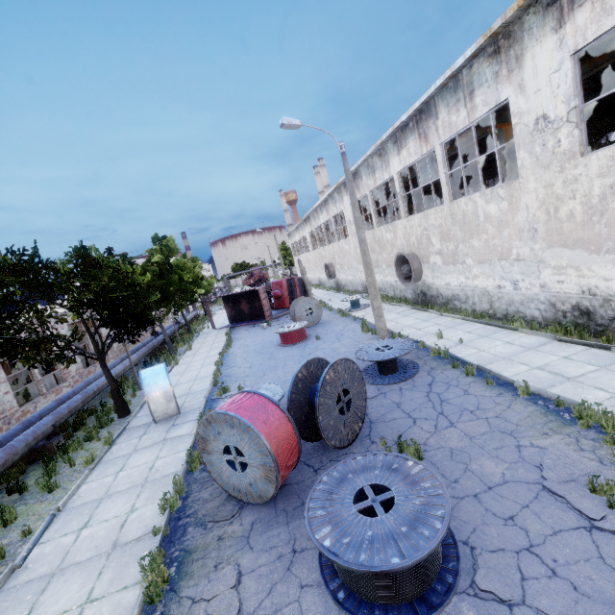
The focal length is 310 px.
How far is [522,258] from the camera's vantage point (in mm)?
11289

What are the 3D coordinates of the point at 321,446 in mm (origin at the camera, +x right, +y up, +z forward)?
(345, -3438, 7613)

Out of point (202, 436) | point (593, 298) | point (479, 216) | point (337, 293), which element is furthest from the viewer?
point (337, 293)

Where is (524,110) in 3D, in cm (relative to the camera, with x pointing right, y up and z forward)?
(688, 624, 977)

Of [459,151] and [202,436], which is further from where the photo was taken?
[459,151]

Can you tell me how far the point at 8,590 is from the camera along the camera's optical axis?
5.69 meters

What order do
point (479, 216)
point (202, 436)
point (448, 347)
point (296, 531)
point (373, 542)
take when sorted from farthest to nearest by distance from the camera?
point (479, 216)
point (448, 347)
point (202, 436)
point (296, 531)
point (373, 542)

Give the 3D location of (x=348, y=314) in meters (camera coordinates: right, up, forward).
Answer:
(2.78, -0.49, 20.95)

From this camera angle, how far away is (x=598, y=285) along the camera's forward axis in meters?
9.06

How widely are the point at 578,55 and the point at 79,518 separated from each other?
17.1 metres

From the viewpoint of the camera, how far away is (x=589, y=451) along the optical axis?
5516 mm

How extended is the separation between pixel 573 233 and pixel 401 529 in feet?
33.1

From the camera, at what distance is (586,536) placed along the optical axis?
13.7 ft

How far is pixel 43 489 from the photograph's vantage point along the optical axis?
8.73m

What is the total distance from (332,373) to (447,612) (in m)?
4.14

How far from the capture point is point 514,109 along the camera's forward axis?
1005 cm

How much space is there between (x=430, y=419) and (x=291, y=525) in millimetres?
4070

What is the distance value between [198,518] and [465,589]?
4903 mm

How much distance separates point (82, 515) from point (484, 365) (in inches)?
454

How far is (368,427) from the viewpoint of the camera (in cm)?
791

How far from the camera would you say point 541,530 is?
14.4 feet

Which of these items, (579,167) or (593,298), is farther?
(593,298)

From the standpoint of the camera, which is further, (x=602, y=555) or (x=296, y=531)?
(x=296, y=531)
